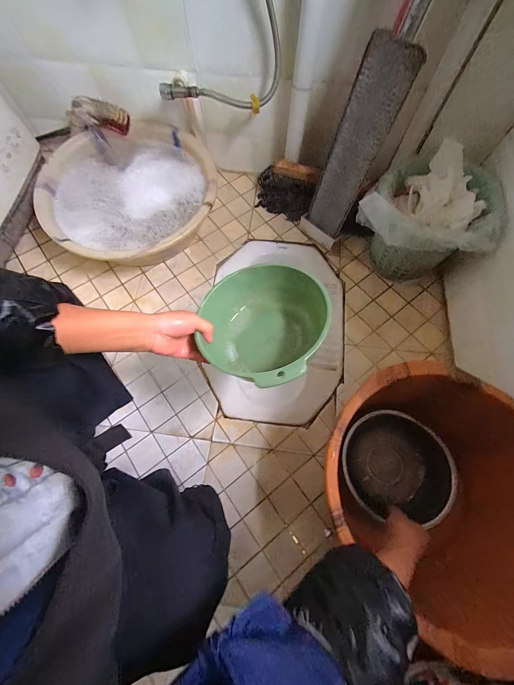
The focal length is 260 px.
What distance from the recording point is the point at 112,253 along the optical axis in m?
0.68

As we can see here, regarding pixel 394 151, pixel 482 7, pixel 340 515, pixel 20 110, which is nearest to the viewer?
pixel 340 515

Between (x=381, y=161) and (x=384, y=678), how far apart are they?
108.4 centimetres

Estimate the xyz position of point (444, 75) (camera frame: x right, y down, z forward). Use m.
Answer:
(0.461, -0.656, 0.645)

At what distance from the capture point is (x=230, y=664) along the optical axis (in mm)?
190

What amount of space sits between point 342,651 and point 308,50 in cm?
104.4

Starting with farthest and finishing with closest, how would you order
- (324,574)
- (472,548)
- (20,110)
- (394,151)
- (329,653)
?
(20,110) > (394,151) > (472,548) > (324,574) > (329,653)

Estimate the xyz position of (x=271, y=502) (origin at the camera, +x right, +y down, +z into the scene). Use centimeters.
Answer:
(3.3, 36.1, 59.2)

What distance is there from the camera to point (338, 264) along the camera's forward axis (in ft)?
2.72

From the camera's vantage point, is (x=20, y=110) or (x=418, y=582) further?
(x=20, y=110)

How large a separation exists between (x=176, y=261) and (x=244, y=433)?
54.8 centimetres

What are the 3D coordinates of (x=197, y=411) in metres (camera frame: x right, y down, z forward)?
(-0.150, 0.175, 0.664)

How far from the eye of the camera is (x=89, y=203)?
0.74m

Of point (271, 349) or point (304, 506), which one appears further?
point (304, 506)

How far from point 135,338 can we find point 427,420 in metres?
0.61

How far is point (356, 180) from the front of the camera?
0.67m

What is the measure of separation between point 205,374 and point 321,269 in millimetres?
478

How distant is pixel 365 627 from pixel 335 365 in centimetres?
52.1

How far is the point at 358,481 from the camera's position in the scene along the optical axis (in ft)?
1.96

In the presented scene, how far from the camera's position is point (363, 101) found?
0.55m

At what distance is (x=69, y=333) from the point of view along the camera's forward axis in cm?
31.5

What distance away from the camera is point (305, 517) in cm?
58.2
